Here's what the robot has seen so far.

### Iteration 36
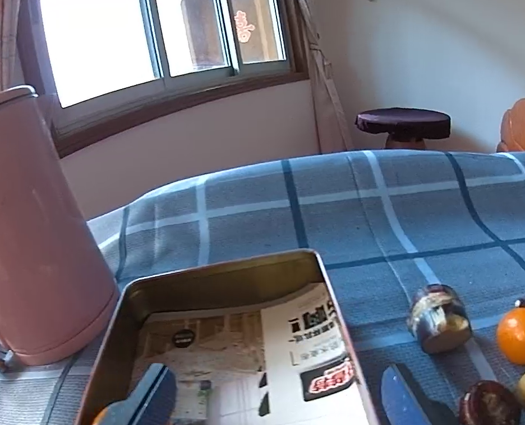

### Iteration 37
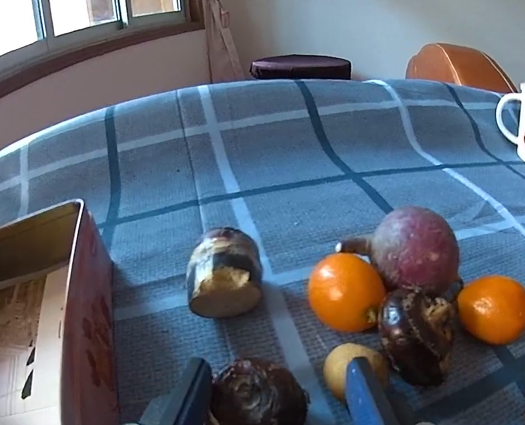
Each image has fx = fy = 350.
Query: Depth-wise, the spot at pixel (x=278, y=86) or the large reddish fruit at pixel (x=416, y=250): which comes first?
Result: The large reddish fruit at pixel (x=416, y=250), by the look of it.
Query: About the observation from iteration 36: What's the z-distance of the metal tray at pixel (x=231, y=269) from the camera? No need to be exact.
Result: Close to 0.25 m.
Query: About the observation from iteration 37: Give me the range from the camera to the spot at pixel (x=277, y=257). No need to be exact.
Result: About 0.21 m from the camera.
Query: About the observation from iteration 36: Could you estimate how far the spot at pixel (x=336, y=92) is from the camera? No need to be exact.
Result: Maybe 2.52 m.
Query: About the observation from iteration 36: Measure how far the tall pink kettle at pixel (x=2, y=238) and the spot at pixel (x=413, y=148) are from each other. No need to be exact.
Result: 2.14 m or so.
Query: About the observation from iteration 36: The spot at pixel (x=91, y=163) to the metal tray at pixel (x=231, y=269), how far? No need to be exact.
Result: Roughly 0.99 m.
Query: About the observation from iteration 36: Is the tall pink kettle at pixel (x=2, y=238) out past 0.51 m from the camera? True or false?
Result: False.
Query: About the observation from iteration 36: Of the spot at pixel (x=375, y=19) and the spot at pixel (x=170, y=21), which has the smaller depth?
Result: Closer: the spot at pixel (x=170, y=21)
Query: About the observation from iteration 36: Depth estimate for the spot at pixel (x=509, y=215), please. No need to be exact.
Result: I'd estimate 0.34 m.
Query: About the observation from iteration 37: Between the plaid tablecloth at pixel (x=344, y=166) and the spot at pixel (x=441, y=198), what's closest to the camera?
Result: The spot at pixel (x=441, y=198), by the look of it.
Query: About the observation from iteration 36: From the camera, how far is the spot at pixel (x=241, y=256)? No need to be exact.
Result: Depth: 0.35 m.
